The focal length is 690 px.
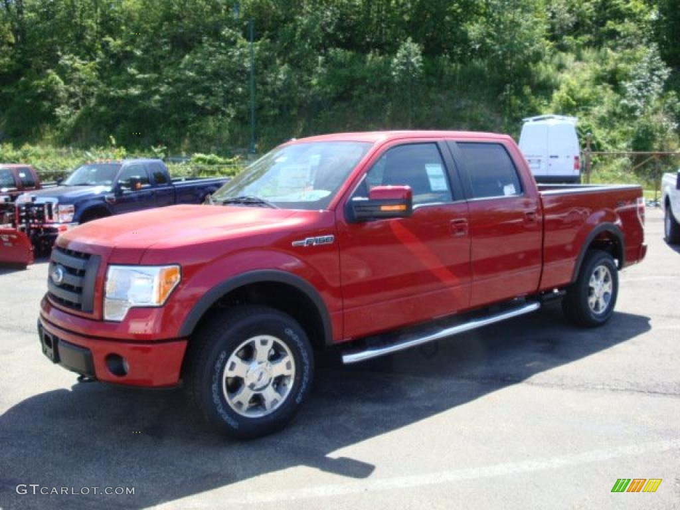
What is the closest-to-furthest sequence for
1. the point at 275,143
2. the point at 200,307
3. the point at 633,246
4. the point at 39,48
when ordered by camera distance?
the point at 200,307
the point at 633,246
the point at 275,143
the point at 39,48

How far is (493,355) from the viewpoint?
610cm

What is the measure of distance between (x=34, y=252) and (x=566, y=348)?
33.0 feet

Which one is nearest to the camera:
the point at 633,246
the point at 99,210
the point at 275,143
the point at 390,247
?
the point at 390,247

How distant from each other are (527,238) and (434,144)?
122 cm

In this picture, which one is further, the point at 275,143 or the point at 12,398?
the point at 275,143

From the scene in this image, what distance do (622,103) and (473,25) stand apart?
13.0 m

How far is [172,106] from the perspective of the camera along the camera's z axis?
42562 millimetres

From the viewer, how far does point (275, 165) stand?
5.50 m

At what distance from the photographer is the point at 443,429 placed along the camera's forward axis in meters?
4.49

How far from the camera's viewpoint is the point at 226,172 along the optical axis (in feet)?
94.3

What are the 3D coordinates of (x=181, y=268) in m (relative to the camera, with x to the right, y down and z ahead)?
(-0.91, 0.08, 3.97)

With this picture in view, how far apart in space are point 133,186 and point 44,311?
9.08 m

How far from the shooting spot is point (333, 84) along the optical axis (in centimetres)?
4075

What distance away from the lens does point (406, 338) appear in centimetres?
509

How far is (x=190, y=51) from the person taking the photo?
46.5m

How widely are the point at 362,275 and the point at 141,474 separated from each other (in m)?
1.89

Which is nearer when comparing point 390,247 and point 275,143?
point 390,247

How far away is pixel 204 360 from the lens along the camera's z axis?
4.05 metres

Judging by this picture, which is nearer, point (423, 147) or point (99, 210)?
point (423, 147)

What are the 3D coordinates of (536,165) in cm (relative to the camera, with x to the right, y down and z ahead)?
(555, -253, 1958)

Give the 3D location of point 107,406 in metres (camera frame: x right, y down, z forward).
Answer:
(-1.66, 1.08, 4.96)

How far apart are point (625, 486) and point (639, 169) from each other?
24.9 metres
